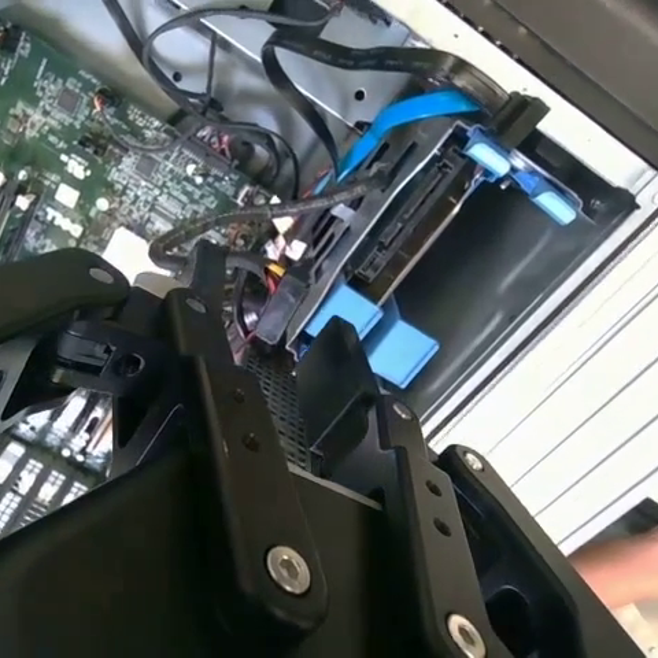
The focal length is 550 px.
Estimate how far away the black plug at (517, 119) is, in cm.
15.9
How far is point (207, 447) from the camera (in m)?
0.080
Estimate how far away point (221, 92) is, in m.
0.327
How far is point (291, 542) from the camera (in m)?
0.070
